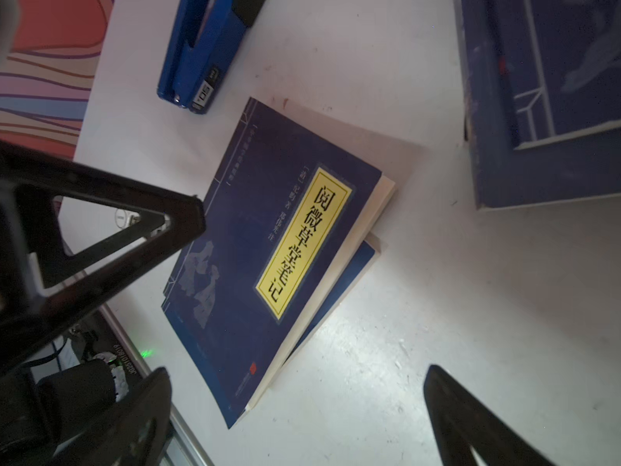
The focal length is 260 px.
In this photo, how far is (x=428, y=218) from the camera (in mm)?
167

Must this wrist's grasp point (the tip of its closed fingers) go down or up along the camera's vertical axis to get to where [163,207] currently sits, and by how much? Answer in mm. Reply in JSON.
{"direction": "up", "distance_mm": 61}

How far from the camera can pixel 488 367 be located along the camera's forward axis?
153 millimetres

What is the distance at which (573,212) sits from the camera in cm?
13.9

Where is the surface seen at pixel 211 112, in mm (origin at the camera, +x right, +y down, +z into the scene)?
(-96, -109, 248)

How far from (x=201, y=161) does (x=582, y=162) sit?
0.867 feet

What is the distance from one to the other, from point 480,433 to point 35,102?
1.854 feet

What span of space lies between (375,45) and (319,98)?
49 mm

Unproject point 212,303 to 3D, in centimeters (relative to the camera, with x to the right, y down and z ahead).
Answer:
(-8.4, 5.6, 21.9)

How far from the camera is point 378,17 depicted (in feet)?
0.59

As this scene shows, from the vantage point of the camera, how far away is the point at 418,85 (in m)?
0.17

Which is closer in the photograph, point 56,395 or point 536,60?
point 536,60

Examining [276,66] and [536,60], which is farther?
[276,66]

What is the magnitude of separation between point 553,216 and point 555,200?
0.120 ft

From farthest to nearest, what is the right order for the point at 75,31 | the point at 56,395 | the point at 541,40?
the point at 75,31
the point at 56,395
the point at 541,40

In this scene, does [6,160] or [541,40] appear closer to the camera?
[6,160]

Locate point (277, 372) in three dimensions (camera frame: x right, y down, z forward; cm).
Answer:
(-2.8, 10.6, 21.3)

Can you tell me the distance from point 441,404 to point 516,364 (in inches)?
3.61

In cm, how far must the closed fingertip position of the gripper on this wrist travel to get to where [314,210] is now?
10.3

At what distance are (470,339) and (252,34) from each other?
0.27 meters

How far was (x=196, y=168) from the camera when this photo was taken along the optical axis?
25.6cm

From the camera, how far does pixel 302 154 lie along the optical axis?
181 mm

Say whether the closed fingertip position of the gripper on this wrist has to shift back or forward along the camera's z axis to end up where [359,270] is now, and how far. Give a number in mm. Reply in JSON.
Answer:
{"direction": "forward", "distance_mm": 85}

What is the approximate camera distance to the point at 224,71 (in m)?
0.23

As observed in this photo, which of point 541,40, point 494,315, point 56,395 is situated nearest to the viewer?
point 541,40

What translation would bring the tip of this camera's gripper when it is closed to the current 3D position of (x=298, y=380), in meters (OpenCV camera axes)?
(-0.006, 0.058, 0.109)

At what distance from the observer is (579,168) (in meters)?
0.11
